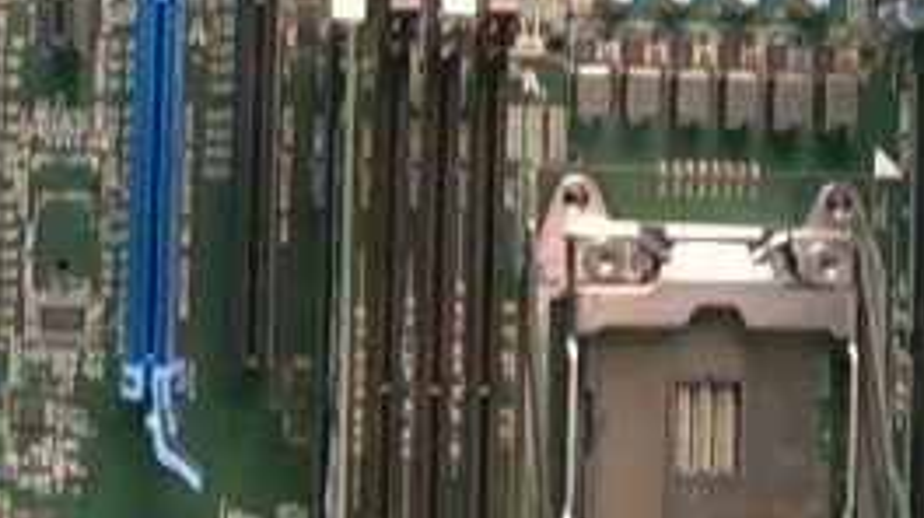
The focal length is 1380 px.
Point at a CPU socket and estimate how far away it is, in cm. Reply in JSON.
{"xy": [705, 498], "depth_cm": 28.8}
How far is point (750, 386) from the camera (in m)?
0.288
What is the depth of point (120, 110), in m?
0.292
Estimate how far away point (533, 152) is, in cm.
29.2
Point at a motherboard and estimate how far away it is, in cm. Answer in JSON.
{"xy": [362, 204], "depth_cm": 29.0}
